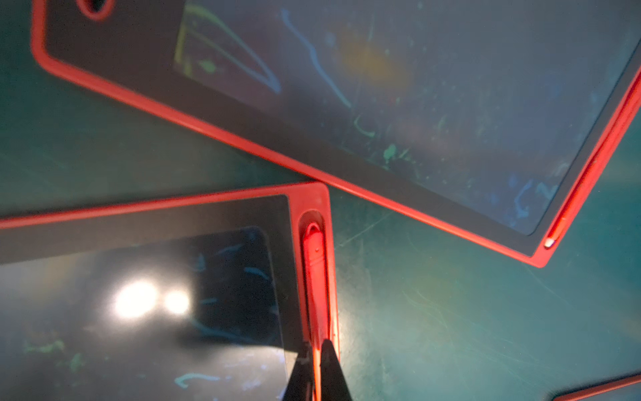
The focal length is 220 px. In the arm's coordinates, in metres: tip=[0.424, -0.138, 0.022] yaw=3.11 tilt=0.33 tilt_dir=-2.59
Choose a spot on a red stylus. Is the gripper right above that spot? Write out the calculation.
Red stylus: pixel (314, 264)
Spot straight below the gripper: (314, 338)
Gap right in the image ≈ 0.000 m
Gap up in the image ≈ 0.034 m
Image right, in the arm's axes = (cos(yaw), sin(yaw)) = (cos(3.11), sin(3.11)) = (-1.000, 0.032)
Image up, in the arm's axes = (-sin(yaw), cos(yaw)) = (-0.032, -1.000)
Move = gap right × image right + gap up × image up = 0.000 × (-1.000, 0.032) + 0.034 × (-0.032, -1.000) = (-0.001, -0.034) m
Target = tip + move = (0.424, -0.138) + (-0.001, -0.034) = (0.423, -0.172) m
Length of the move = √((-0.001)² + (-0.034)²) = 0.034 m
Lined up (within 0.02 m)? 0.034 ≥ 0.02, so no
